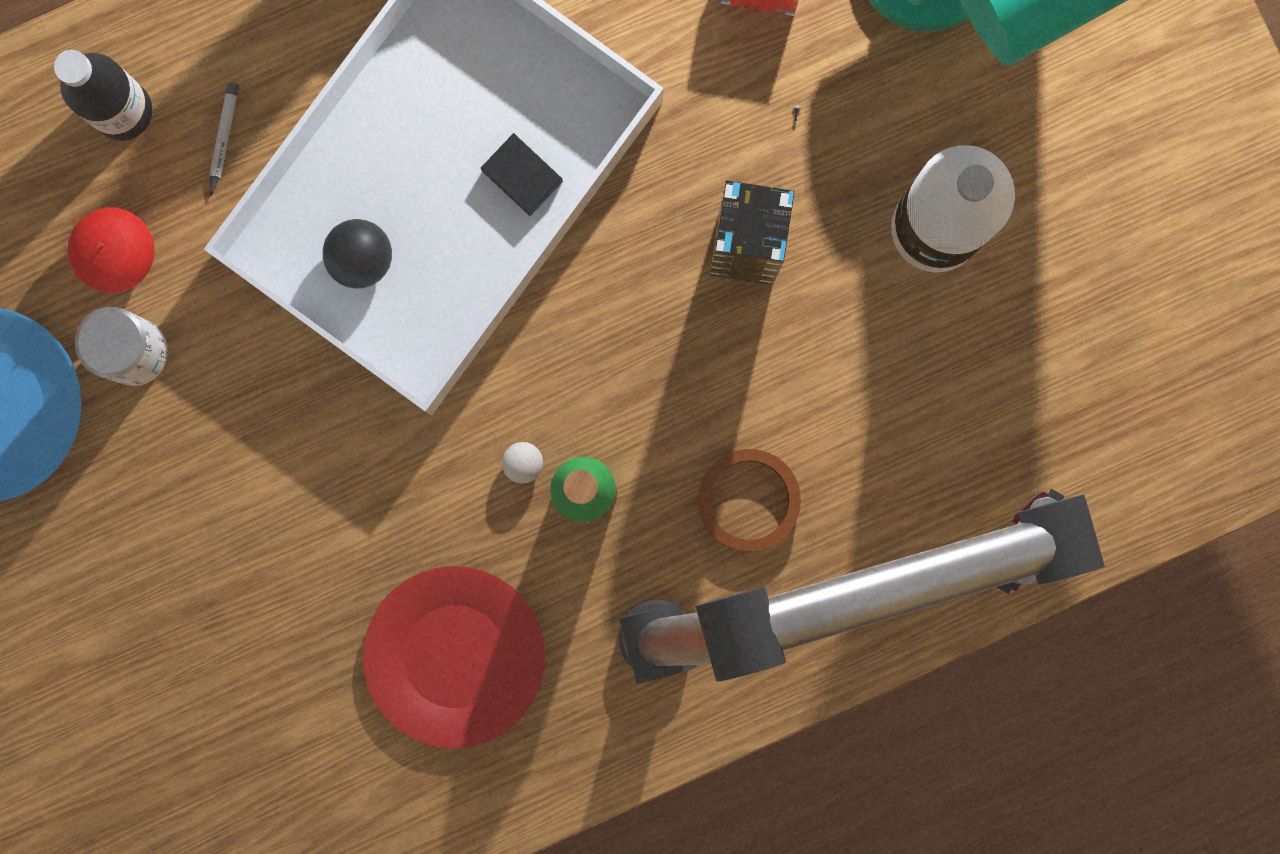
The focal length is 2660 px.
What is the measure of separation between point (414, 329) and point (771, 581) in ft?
1.388

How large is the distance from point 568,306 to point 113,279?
1.426 ft

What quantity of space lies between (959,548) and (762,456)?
0.464 m

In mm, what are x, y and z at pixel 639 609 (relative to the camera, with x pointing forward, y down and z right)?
(2534, 174, 0)

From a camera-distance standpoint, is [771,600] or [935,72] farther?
[935,72]

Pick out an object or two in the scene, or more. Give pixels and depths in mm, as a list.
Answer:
- box (521,174): 2561 mm

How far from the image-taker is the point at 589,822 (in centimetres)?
255.9

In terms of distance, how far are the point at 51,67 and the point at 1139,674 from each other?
5.355 ft

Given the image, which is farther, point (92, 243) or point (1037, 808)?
point (1037, 808)

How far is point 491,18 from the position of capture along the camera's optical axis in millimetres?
2595

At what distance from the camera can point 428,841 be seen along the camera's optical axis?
2.558 m

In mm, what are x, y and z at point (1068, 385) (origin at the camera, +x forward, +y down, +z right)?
(2579, -40, 415)

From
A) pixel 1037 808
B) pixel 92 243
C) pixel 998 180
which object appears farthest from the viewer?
pixel 1037 808

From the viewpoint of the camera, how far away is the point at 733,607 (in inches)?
80.06

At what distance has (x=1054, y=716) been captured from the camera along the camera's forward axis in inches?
135.54

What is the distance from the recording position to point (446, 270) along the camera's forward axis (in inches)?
101.67

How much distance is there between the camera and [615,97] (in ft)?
8.499

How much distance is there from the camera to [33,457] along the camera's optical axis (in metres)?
2.567
